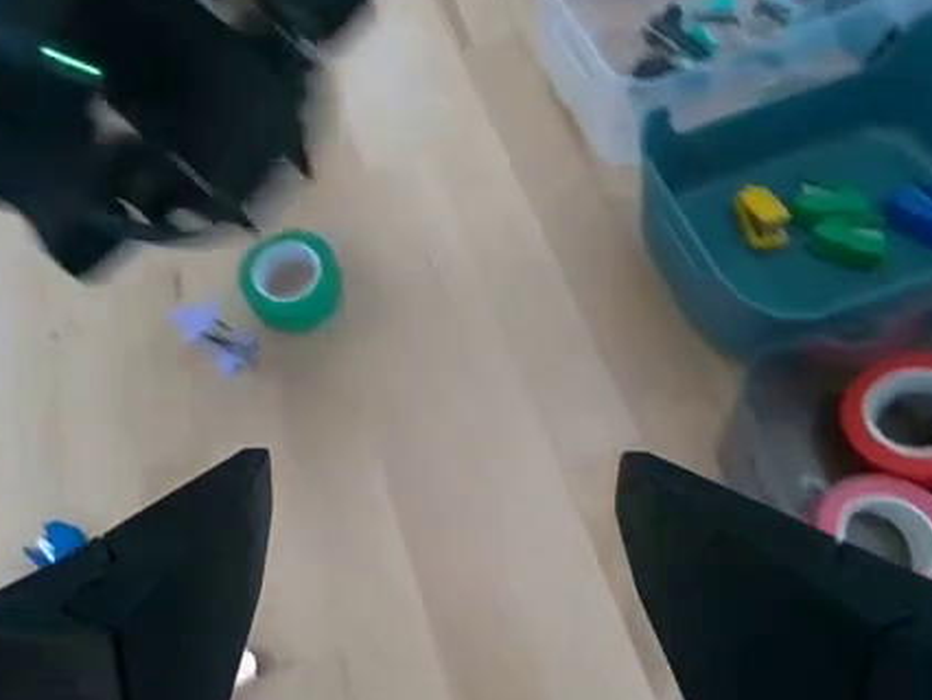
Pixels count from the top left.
Query: Does the glossy green tape roll fall inside the left half of the frame?
Result: Yes.
Query: Which image half, left or right, should the arm drop a lid in so it shares a side with the glossy green tape roll?
Result: Left.
